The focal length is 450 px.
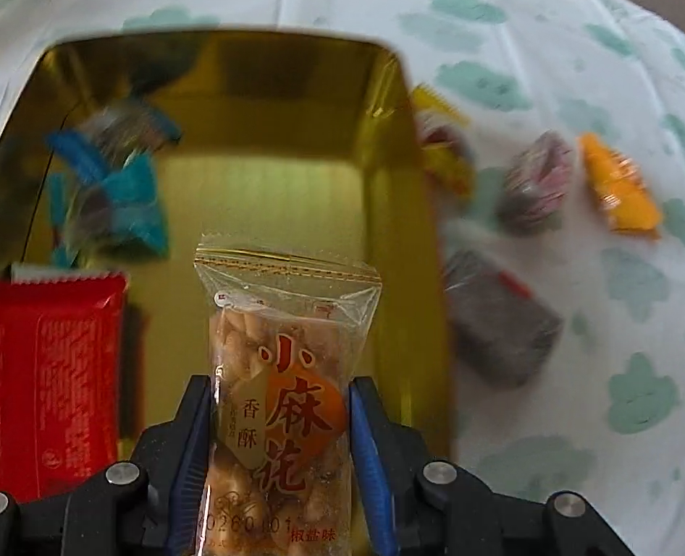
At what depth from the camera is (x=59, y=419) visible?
0.125m

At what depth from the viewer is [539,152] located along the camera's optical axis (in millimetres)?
212

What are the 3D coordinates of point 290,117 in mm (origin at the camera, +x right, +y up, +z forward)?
(-26, 86, 227)

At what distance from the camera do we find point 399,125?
19.2 cm

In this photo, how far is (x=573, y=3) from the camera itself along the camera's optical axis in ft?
1.191

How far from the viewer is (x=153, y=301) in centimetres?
17.9

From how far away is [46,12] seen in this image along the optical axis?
9.25 inches

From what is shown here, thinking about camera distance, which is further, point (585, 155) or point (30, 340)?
point (585, 155)

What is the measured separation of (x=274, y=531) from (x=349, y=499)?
0.069 feet

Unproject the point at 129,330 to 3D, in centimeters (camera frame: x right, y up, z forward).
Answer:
(-8.9, -2.2, 17.2)

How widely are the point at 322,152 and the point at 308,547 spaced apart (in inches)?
7.14

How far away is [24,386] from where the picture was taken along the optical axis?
12.5 cm

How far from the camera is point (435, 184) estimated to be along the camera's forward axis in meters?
0.228

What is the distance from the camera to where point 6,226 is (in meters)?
0.149

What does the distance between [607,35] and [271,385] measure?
47.4cm

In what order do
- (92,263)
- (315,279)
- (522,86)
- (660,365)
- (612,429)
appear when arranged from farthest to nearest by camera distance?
(522,86) → (660,365) → (612,429) → (92,263) → (315,279)

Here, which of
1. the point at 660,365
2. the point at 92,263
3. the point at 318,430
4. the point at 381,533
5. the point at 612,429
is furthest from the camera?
the point at 660,365

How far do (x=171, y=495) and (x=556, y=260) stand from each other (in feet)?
0.728

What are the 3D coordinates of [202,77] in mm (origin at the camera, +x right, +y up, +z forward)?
(-70, 105, 206)

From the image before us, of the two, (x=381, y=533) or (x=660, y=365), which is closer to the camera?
(x=381, y=533)

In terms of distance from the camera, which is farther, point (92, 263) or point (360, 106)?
point (360, 106)

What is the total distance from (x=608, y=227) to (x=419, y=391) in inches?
7.10

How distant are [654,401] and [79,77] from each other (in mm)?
364
